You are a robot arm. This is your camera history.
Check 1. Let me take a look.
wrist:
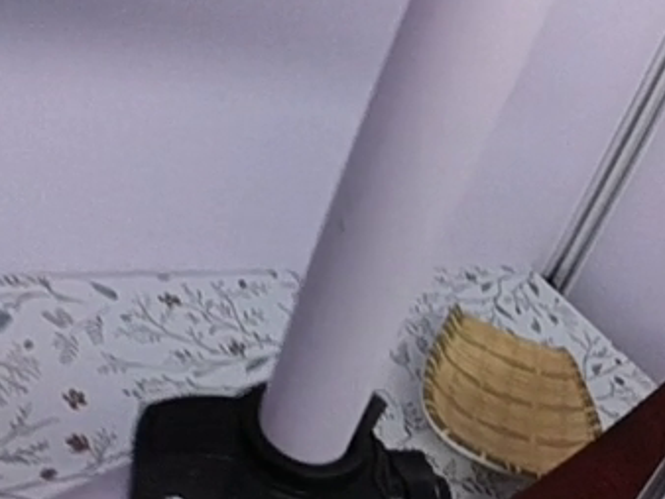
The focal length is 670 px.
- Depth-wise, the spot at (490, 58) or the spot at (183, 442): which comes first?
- The spot at (490, 58)
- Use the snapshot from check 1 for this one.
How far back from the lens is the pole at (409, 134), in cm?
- 9.2 cm
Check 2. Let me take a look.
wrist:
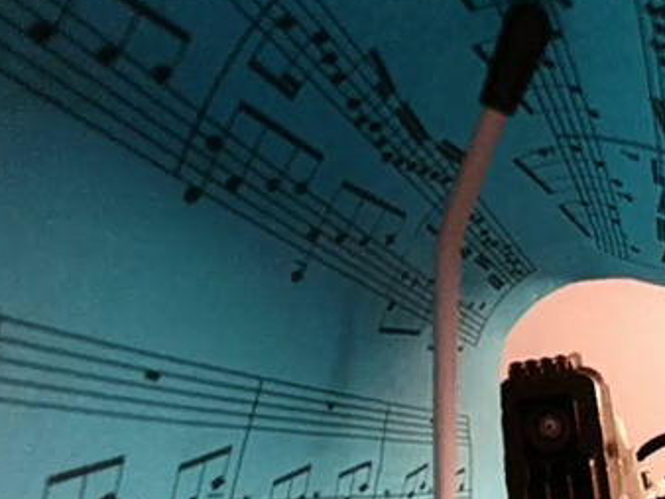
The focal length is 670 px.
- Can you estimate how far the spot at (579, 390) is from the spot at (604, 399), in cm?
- 1.0 cm
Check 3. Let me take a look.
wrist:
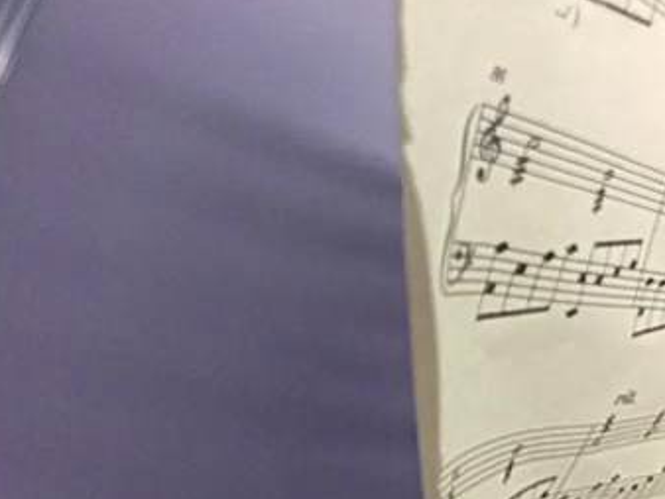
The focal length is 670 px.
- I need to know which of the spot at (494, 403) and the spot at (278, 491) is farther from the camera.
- The spot at (278, 491)
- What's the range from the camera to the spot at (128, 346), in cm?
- 63.5 cm
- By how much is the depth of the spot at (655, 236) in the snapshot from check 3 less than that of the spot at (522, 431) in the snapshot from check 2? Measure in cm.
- 9.3 cm
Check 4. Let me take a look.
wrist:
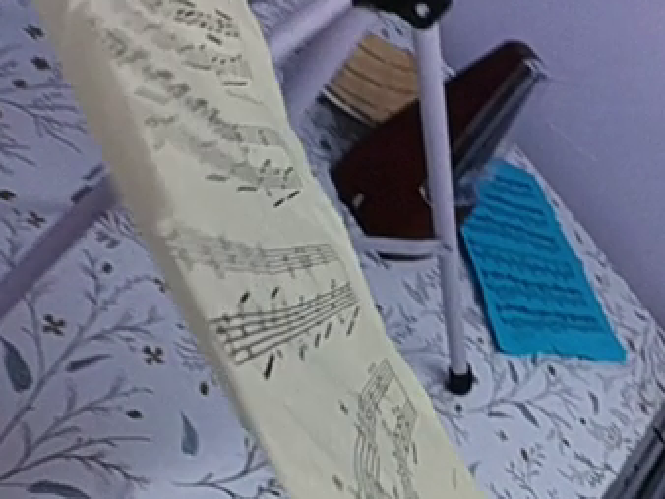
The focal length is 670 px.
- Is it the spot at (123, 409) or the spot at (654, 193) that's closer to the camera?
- The spot at (123, 409)
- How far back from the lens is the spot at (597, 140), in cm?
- 86.7 cm
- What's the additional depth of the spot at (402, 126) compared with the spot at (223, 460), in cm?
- 17.5 cm
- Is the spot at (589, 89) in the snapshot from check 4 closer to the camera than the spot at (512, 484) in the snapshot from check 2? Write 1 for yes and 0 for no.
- 0
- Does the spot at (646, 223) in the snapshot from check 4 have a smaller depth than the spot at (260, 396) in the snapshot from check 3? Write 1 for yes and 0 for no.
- 0
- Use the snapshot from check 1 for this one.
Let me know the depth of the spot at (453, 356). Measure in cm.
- 58.0 cm
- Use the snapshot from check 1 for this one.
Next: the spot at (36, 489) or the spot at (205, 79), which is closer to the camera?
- The spot at (36, 489)
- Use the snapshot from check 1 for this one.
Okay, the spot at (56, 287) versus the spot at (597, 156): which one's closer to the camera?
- The spot at (56, 287)
